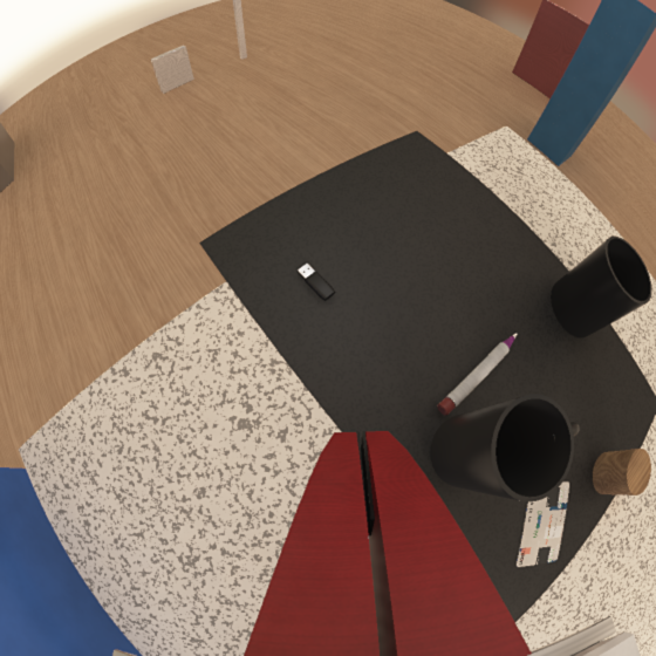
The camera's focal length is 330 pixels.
Does the marker located at x=475, y=376 sit beyond the 500 mm mark from the camera? Answer in JSON.
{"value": false}
Please compare pixel x=16, y=393 and the mug located at x=599, y=288 and say which is nearer to the camera. Answer in JSON.
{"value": "mug located at x=599, y=288"}
Is pixel x=207, y=169 more remote from the camera than the card located at x=544, y=528? Answer in JSON.
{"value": true}
